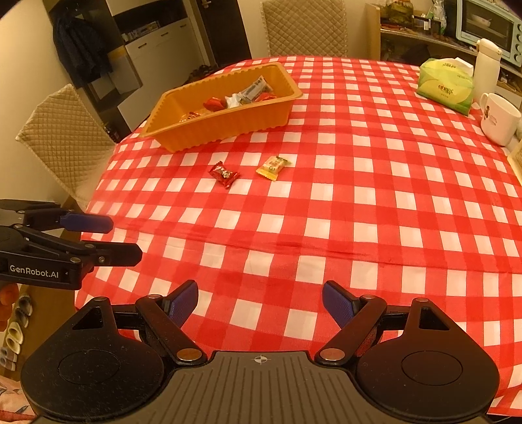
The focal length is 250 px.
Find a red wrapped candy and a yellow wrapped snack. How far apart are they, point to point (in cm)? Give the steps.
Red wrapped candy: pixel (224, 174), depth ≈ 33.3 cm
Yellow wrapped snack: pixel (273, 166), depth ≈ 32.7 cm
Offset in the image plane ≈ 6.8 cm
Depth offset = 33.3 - 32.7 = 0.6 cm
Straight-line distance = √(offset in the image plane² + depth offset²) = √(6.8² + 0.6²) = 6.8 cm
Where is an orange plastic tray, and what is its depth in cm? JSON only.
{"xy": [228, 127], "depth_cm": 38.2}
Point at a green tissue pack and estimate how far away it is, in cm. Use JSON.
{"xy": [446, 84], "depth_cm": 33.3}
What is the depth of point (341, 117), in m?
0.388
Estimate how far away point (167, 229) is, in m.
0.312
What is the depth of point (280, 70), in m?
0.417
